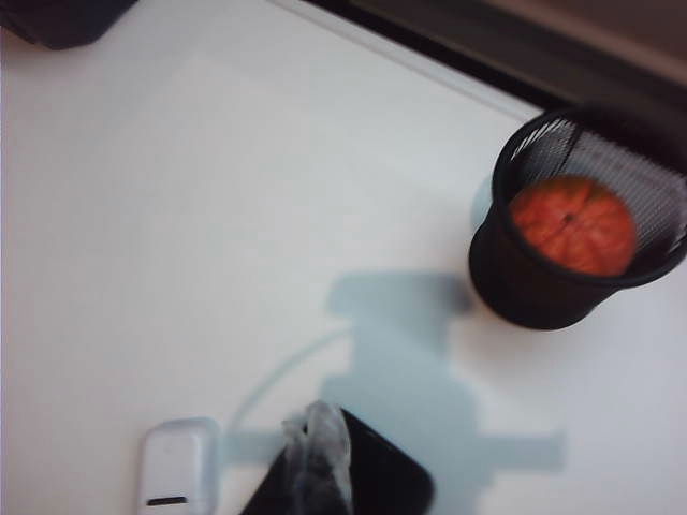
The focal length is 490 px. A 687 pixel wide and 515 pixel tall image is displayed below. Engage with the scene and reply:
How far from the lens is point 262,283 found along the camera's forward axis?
324 mm

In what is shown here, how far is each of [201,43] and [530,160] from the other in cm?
29.3

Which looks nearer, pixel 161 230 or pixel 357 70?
pixel 161 230

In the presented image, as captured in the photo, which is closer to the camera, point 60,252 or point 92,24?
point 60,252

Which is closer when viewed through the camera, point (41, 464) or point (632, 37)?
point (41, 464)

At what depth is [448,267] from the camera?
316 millimetres

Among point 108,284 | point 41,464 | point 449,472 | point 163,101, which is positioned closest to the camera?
point 449,472

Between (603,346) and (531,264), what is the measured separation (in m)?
0.109

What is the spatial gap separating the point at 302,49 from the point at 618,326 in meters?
0.302

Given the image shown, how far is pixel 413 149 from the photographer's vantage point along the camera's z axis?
348mm

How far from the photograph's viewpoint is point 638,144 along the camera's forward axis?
0.233 meters

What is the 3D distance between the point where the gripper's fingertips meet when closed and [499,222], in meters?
0.162

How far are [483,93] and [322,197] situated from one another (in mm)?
141

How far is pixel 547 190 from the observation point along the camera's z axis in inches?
9.78

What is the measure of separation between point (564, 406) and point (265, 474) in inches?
6.93

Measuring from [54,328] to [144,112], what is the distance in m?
0.175

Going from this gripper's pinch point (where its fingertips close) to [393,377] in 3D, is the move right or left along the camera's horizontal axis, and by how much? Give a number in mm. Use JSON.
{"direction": "right", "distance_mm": 35}

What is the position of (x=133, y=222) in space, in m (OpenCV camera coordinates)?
(-0.154, -0.024, 0.350)

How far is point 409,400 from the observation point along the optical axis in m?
0.290

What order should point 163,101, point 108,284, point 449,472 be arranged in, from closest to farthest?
point 449,472, point 108,284, point 163,101

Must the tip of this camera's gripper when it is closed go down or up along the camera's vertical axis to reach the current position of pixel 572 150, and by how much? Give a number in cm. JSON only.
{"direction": "up", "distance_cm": 9.0}

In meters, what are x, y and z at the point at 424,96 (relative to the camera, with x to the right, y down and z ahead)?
(0.055, -0.119, 0.363)

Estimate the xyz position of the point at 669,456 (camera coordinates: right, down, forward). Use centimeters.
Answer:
(17.6, 11.0, 26.8)

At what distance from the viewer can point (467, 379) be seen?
291 millimetres

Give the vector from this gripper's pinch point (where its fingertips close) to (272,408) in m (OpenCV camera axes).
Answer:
(-0.038, 0.055, 0.200)

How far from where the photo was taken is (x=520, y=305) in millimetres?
289

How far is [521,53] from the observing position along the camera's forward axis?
36.8 centimetres
